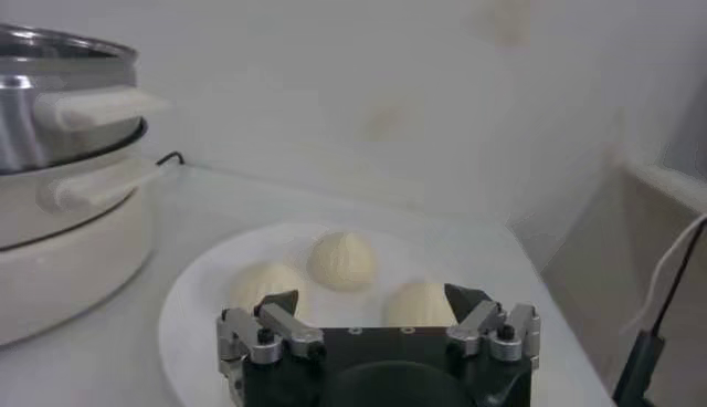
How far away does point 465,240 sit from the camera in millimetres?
610

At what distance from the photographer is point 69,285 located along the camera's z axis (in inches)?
12.24

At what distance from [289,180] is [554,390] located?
19.22 inches

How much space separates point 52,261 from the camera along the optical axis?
0.956 feet

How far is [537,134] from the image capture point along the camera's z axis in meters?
0.585

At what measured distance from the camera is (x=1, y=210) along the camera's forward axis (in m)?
0.250

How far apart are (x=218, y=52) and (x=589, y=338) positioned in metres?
0.863

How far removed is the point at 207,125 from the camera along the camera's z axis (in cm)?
62.4

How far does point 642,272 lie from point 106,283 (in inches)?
32.50

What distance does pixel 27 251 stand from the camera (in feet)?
0.896

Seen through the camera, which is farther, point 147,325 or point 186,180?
point 186,180

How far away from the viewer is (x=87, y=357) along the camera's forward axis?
309 mm

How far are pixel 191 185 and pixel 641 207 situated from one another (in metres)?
0.775

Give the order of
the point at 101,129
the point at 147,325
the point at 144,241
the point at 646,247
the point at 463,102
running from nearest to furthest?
the point at 101,129 → the point at 147,325 → the point at 144,241 → the point at 463,102 → the point at 646,247

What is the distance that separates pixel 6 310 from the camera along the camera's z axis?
279mm

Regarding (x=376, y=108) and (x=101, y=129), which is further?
(x=376, y=108)

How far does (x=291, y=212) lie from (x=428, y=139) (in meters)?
0.259

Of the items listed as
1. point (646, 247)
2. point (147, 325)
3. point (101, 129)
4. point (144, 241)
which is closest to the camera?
point (101, 129)

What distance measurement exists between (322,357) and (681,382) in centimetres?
87.9

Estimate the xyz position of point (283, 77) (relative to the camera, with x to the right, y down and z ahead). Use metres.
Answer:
(-0.117, -0.212, 0.583)

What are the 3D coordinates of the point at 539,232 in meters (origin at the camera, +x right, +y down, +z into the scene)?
(0.328, 0.040, 0.648)

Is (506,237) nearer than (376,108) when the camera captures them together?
No

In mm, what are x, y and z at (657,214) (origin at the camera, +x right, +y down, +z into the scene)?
(515, 6, 615)
